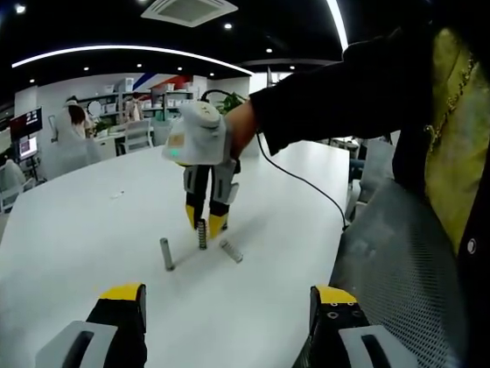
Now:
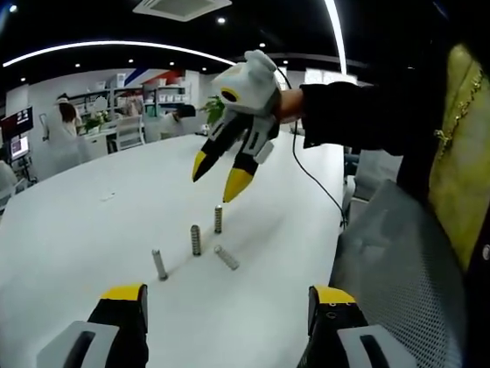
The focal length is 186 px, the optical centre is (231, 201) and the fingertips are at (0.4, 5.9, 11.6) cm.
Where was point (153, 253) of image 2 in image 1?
[161, 242]
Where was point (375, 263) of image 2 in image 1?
[374, 263]
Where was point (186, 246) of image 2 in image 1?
[193, 239]
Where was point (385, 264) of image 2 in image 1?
[383, 264]
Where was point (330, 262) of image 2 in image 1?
[331, 263]
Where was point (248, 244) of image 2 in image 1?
[252, 240]
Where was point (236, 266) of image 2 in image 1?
[241, 259]
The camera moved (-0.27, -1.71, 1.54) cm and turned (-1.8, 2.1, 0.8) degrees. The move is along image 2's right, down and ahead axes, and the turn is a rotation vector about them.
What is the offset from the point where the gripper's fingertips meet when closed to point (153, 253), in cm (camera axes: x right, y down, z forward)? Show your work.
Same point in image 1: (161, 242)
Lens distortion: too large to triangulate
Depth ≈ 22.6 cm
Right of the camera ≈ -10.5 cm
Down from the camera ≈ 6.9 cm
From the fingertips = (right, down, depth) − fingertips = (-10.5, 6.9, 22.6) − (0.4, 5.9, 11.6) = (-10.9, 1.0, 11.0) cm
Would closing now pinch that exact spot? no
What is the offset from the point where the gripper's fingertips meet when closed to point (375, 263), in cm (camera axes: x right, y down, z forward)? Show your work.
Same point in image 1: (374, 263)
Lens distortion: too large to triangulate
Depth ≈ 21.2 cm
Right of the camera ≈ 22.4 cm
Down from the camera ≈ 9.5 cm
From the fingertips = (right, down, depth) − fingertips = (22.4, 9.5, 21.2) − (0.4, 5.9, 11.6) = (22.0, 3.6, 9.6) cm
Would closing now pinch that exact spot? no
